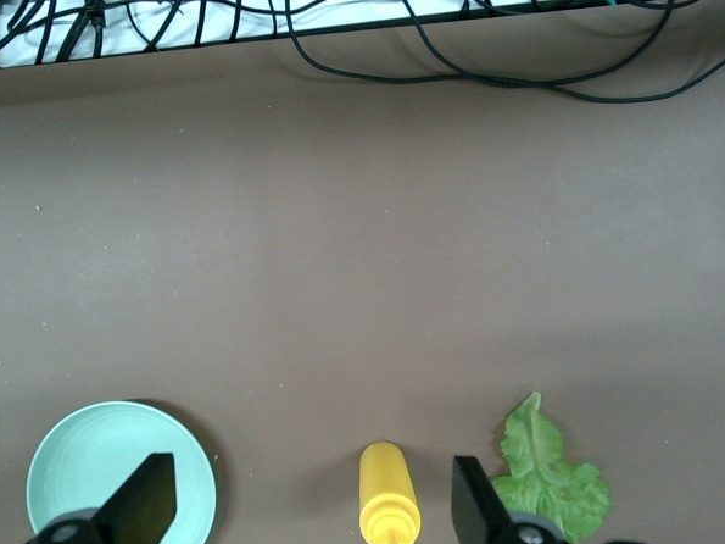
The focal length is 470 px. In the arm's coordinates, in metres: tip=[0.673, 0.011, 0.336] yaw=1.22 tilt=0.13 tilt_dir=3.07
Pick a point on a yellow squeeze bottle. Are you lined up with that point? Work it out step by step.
Yellow squeeze bottle: pixel (390, 518)
Where the gripper would land: (347, 354)
Gap right in the picture ≈ 0.035 m
Gap up in the picture ≈ -0.107 m
Picture right, in the arm's axes = (cos(yaw), sin(yaw)) = (cos(1.22), sin(1.22)) = (0.344, 0.939)
Picture up, in the arm's axes = (-sin(yaw), cos(yaw)) = (-0.939, 0.344)
Move = gap right * picture right + gap up * picture up = 0.035 * (0.344, 0.939) + (-0.107) * (-0.939, 0.344) = (0.113, -0.004) m
New position = tip + move = (0.673, 0.011) + (0.113, -0.004) = (0.786, 0.007) m
Distance to move = sqrt(0.113^2 + (-0.004)^2) = 0.113 m
Lined up (within 0.02 m)? 0.113 >= 0.02, so no
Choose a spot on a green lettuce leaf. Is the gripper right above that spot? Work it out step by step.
Green lettuce leaf: pixel (547, 487)
Where the gripper would land: (347, 354)
Gap right in the picture ≈ 0.206 m
Gap up in the picture ≈ -0.139 m
Picture right, in the arm's axes = (cos(yaw), sin(yaw)) = (cos(1.22), sin(1.22)) = (0.344, 0.939)
Picture up, in the arm's axes = (-sin(yaw), cos(yaw)) = (-0.939, 0.344)
Move = gap right * picture right + gap up * picture up = 0.206 * (0.344, 0.939) + (-0.139) * (-0.939, 0.344) = (0.201, 0.146) m
New position = tip + move = (0.673, 0.011) + (0.201, 0.146) = (0.874, 0.157) m
Distance to move = sqrt(0.201^2 + 0.146^2) = 0.248 m
Lined up (within 0.02 m)? 0.248 >= 0.02, so no
